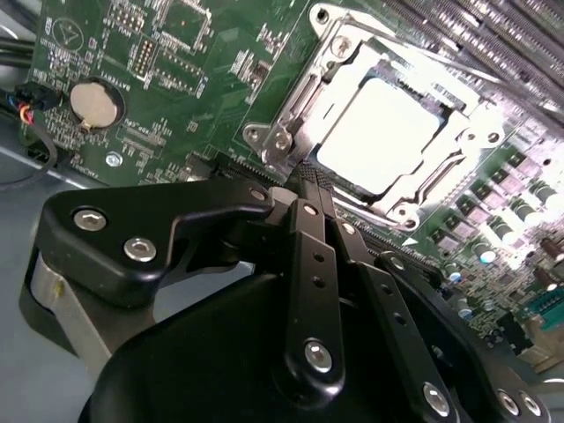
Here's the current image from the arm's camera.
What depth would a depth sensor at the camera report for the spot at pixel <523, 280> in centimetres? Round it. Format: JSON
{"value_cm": 20}
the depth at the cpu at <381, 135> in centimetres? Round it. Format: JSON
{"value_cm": 15}
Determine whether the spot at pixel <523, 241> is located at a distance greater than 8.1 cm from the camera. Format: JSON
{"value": true}
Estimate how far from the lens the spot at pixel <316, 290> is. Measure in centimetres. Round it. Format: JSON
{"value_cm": 8}
